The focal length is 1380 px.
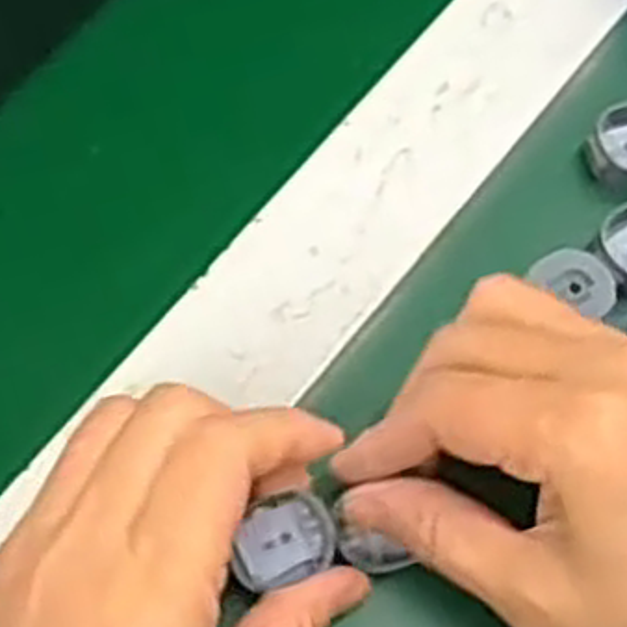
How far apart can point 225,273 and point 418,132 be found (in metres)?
0.08

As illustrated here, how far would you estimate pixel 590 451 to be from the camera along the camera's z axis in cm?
32.0

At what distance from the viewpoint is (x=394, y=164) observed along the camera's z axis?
17.37 inches

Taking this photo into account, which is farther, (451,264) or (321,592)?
(451,264)

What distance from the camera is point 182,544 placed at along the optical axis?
315mm

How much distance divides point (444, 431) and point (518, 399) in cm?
2.3

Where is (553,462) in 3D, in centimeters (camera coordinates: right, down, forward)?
(5.6, 3.5, 32.5)

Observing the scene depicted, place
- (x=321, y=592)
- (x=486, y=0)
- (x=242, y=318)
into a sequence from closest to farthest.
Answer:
1. (x=321, y=592)
2. (x=242, y=318)
3. (x=486, y=0)

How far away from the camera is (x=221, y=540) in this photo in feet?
1.05

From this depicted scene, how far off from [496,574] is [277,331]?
108 millimetres

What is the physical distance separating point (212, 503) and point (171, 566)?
0.02 m

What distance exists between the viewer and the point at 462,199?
438 mm

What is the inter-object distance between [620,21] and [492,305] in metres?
0.14

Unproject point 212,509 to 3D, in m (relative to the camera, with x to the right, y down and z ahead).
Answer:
(-0.023, 0.045, 0.320)

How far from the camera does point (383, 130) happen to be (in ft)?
1.47

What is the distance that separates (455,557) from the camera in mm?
353

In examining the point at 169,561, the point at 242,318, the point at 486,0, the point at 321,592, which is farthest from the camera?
the point at 486,0

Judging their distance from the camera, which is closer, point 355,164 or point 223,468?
point 223,468

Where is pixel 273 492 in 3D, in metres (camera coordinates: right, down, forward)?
(-0.011, 0.048, 0.370)

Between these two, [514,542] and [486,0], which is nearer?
[514,542]

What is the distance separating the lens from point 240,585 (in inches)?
14.43

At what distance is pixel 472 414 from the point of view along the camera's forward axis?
342mm

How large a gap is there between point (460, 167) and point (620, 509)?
155mm
